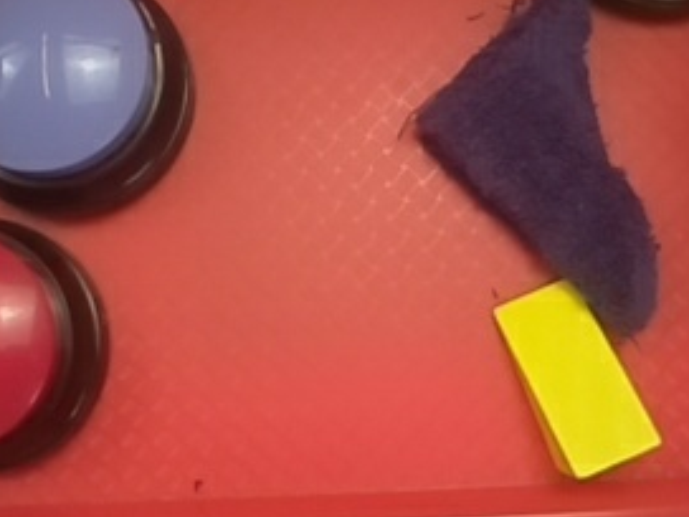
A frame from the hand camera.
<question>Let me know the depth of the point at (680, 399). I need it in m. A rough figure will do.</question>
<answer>0.29 m</answer>
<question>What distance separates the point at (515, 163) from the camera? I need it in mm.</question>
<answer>296 mm</answer>
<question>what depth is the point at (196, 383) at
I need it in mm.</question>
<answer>297 mm</answer>
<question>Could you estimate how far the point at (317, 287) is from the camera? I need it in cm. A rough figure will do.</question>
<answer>30 cm</answer>
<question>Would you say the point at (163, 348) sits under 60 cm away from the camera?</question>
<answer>yes</answer>
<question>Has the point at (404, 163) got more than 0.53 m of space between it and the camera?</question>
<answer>no</answer>
